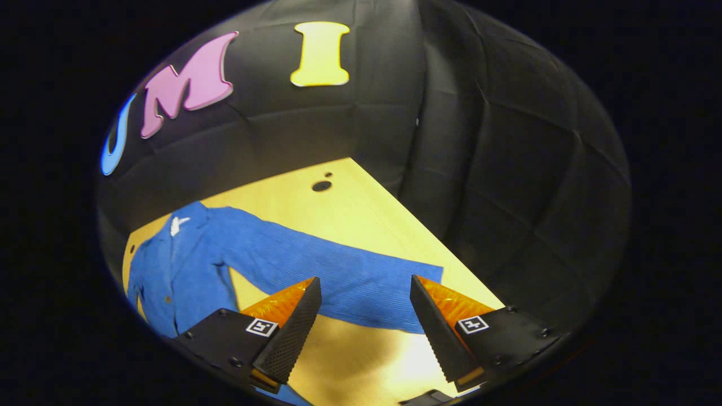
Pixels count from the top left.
straight-line distance the surface at (411, 317) to the surface at (220, 131):
62 cm
distance from the surface at (396, 170) to the surface at (379, 102):
34 cm
distance from camera to the surface at (411, 317):
18 cm
more distant: the surface at (278, 209) or the surface at (467, 141):
The surface at (467, 141)
farther object (the surface at (220, 131) | the surface at (396, 170)):
The surface at (396, 170)
camera proximity the surface at (257, 135) vs the surface at (379, 102):
The surface at (257, 135)
d(the surface at (257, 135), the surface at (278, 209)):
26 cm
